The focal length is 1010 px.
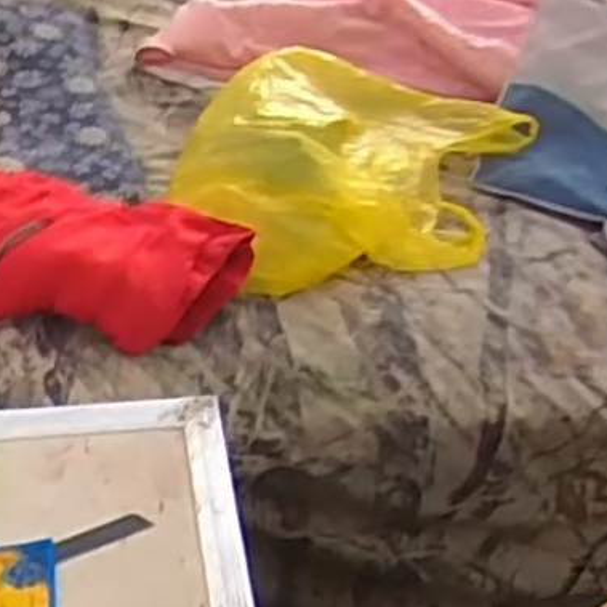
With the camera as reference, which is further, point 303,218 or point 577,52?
point 577,52

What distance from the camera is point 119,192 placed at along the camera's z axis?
1.228 metres

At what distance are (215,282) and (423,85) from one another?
58.7 centimetres

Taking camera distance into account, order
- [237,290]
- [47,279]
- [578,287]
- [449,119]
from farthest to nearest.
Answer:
[449,119], [578,287], [237,290], [47,279]

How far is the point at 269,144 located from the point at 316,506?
431mm

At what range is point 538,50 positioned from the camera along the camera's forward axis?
59.40 inches

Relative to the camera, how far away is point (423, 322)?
1204 millimetres

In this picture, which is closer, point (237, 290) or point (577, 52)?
point (237, 290)

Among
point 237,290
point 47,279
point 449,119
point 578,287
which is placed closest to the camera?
point 47,279

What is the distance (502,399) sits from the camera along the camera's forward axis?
1171mm

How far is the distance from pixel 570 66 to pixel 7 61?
82.9cm

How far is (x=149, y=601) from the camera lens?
29.13 inches

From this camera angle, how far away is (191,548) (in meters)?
0.781

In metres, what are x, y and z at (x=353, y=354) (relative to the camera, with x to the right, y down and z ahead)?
(0.056, 0.058, 1.154)

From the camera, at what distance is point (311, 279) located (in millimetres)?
1202

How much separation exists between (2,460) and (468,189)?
808 millimetres

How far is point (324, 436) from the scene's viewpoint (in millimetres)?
1106

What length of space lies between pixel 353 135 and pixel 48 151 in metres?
0.403

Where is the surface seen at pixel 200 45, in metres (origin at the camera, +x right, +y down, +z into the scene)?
(-0.158, -0.397, 1.539)

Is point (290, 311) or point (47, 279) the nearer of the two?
point (47, 279)

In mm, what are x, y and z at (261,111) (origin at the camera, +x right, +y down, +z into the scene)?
(-53, -243, 1270)

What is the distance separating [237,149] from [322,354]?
277mm

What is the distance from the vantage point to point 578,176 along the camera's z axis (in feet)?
4.541
